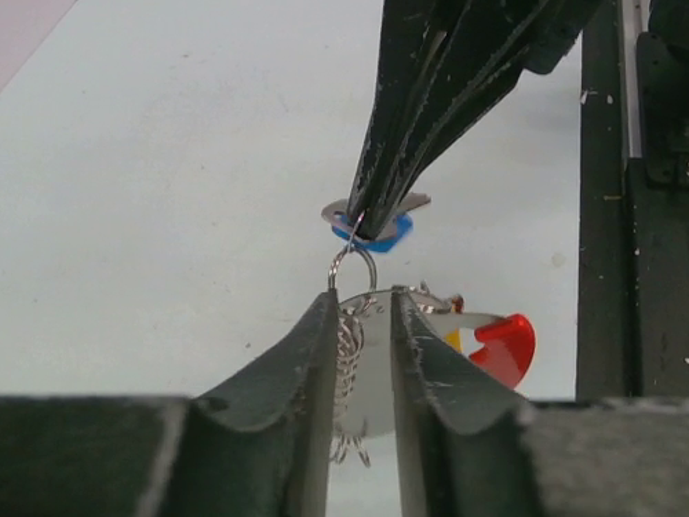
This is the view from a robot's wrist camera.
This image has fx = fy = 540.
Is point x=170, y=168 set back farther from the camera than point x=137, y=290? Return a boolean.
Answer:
True
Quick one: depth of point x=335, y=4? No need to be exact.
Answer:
About 677 millimeters.
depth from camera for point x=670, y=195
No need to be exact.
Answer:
About 434 millimeters.
